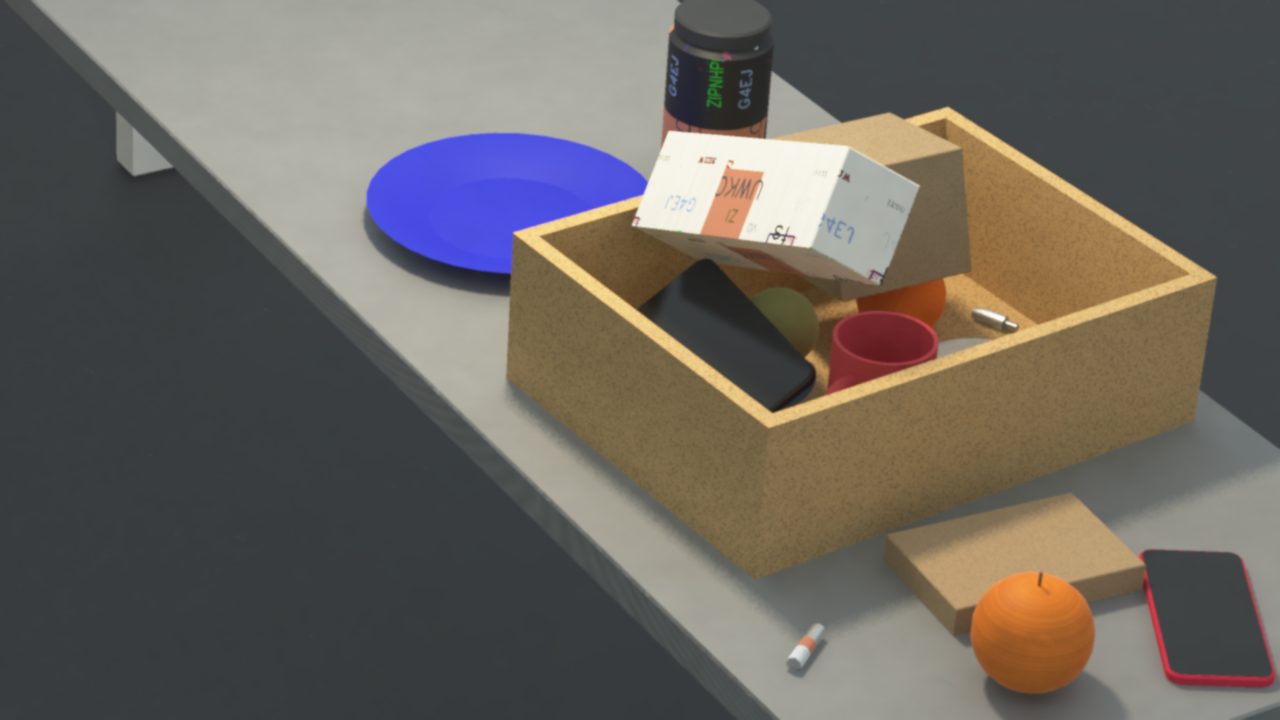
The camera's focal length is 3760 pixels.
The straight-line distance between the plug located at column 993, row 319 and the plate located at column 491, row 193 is 0.42 m.
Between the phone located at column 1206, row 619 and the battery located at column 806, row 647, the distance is 0.27 m.
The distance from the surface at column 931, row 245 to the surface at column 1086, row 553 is 0.28 m.
